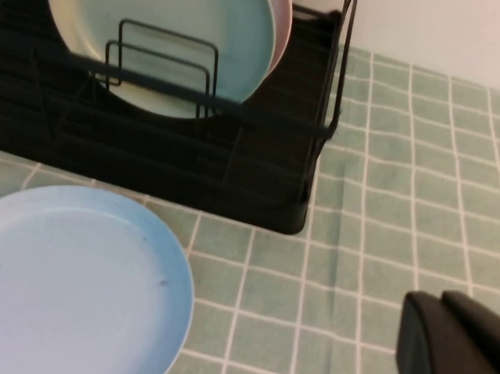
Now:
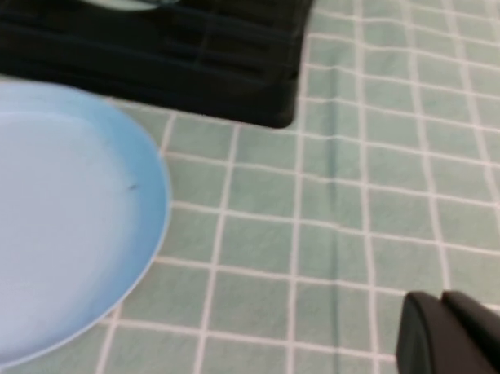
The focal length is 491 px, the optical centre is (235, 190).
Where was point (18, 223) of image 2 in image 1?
[64, 311]
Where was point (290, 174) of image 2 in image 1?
[296, 280]
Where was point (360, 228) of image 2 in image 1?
[353, 337]
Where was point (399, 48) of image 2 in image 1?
[402, 163]
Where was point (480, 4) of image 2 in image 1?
[481, 123]
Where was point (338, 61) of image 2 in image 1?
[346, 172]
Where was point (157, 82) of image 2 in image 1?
[190, 188]
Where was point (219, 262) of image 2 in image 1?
[230, 358]
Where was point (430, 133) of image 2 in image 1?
[422, 249]
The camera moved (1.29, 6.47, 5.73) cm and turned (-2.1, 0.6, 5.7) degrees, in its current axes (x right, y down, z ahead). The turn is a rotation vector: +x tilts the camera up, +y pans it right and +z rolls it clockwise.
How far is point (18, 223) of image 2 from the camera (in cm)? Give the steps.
Match in image 1: (64, 311)
Lens distortion: small
Corrected for the turn = (64, 311) rotated by (2.1, -0.6, -5.7) degrees = (72, 309)
Parallax in y = 309 - 223 = 86 px
Pixels from centre = 309 - 190 = 119 px
Depth = (focal length * move down - pixels from centre * move ahead) / parallax = (491 * 6.47 - 119 * 5.73) / 86 = (3176.77 - 681.87) / 86 = 2494.9 / 86 = 29.0 cm
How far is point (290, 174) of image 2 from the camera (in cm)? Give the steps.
Match in image 1: (296, 280)
Lens distortion: small
Corrected for the turn = (296, 280) rotated by (2.1, -0.6, -5.7) degrees = (298, 255)
Parallax in y = 255 - 174 = 81 px
Pixels from centre = 255 - 190 = 65 px
Depth = (focal length * move down - pixels from centre * move ahead) / parallax = (491 * 6.47 - 65 * 5.73) / 81 = (3176.77 - 372.45) / 81 = 2804.32 / 81 = 34.6 cm
